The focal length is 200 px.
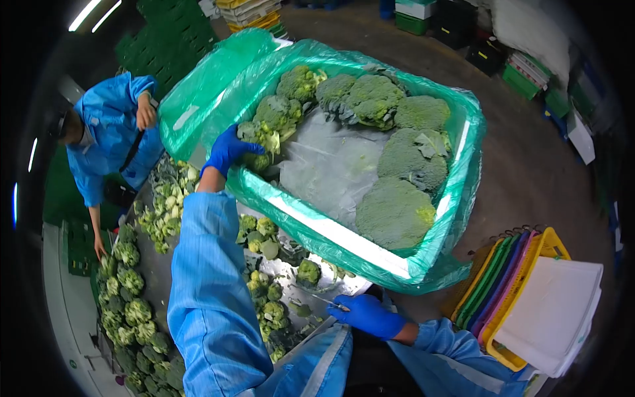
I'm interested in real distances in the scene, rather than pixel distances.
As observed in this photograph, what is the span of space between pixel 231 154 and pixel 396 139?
319 millimetres

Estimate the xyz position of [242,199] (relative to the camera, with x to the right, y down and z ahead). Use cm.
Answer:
(-16.8, 0.5, 39.4)

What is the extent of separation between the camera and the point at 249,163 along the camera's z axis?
1.427 feet

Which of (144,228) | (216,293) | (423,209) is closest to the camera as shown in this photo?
(216,293)

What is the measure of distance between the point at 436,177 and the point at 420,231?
100mm

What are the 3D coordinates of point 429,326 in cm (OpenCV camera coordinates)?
(20.6, 25.4, 30.2)

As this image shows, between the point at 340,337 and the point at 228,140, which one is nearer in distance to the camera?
the point at 340,337

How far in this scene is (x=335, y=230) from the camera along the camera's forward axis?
31.7cm

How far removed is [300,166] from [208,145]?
0.244 m

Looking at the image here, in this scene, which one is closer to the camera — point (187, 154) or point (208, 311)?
point (208, 311)

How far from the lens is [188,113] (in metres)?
0.591

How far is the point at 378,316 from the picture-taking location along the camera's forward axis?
33.4 centimetres

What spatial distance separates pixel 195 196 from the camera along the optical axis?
276 mm

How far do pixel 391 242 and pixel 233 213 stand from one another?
0.262 meters

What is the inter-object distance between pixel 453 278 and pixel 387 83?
406 millimetres

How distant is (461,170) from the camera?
28.9cm

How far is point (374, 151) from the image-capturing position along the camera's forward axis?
468mm

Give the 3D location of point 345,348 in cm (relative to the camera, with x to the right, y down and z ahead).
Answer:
(3.3, 23.7, 25.5)

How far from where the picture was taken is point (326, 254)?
31.5 cm

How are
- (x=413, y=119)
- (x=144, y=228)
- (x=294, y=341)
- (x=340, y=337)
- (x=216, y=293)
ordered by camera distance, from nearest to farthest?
(x=216, y=293) → (x=340, y=337) → (x=413, y=119) → (x=294, y=341) → (x=144, y=228)

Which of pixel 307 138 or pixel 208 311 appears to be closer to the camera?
pixel 208 311

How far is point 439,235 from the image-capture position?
0.882 ft

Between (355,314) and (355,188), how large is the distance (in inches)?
10.64
